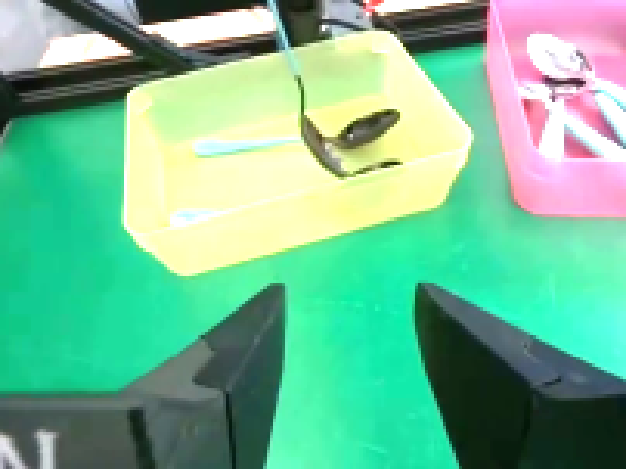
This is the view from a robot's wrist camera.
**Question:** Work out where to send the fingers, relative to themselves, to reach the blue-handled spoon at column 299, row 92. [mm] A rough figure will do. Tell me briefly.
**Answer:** Looks like 31mm to the left, 37mm up and 343mm forward.

